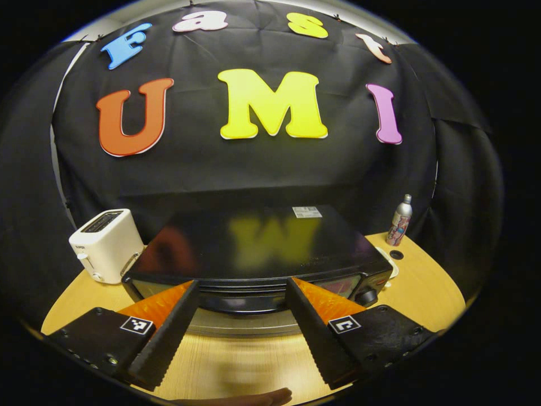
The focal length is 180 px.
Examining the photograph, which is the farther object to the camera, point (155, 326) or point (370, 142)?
point (370, 142)

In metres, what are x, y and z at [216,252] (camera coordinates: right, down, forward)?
(-0.059, 0.063, 0.187)

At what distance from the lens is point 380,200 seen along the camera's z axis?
2.003ft

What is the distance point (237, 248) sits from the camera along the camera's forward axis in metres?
0.197

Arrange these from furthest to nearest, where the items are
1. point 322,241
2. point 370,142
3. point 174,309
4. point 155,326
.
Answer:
point 370,142 → point 322,241 → point 174,309 → point 155,326

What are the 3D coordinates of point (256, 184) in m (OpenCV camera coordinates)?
(-0.040, -0.059, 0.507)

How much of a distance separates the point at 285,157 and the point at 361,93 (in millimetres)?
424

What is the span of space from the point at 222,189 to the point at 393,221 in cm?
52.3

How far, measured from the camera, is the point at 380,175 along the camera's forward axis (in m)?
0.573

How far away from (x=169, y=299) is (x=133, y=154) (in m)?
0.521

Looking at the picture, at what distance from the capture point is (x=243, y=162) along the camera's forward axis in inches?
19.03

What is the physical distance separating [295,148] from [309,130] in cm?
8.1

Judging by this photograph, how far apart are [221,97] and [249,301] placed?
0.545 metres

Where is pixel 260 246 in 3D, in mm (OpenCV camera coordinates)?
(-11, 57, 202)

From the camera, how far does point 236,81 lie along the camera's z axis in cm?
42.0

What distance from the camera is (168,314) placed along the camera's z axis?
7.3 cm

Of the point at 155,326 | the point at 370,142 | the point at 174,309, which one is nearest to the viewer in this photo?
the point at 155,326

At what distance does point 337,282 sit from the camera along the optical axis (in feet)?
0.506

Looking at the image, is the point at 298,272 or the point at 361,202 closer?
the point at 298,272

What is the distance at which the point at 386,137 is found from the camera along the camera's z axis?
52.3cm

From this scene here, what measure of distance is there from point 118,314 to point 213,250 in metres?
0.142

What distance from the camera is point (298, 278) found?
0.497 feet

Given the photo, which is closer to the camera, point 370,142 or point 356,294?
point 356,294
